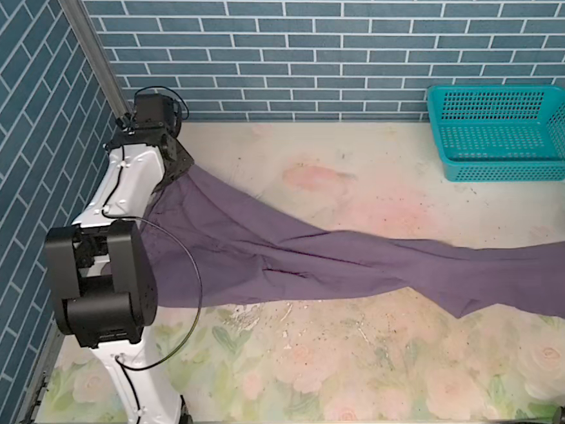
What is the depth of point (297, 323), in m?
0.90
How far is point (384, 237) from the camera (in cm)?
103.0
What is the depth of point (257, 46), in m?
1.08
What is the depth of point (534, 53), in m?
1.11
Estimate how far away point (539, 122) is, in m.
1.22
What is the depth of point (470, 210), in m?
1.08
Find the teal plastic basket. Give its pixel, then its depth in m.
(477, 133), 1.216 m
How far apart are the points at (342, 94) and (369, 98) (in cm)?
6.9
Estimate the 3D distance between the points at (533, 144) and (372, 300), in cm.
58.9
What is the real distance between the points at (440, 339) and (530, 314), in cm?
18.8
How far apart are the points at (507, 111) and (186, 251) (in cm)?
84.4
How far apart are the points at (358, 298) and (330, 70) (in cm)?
53.9
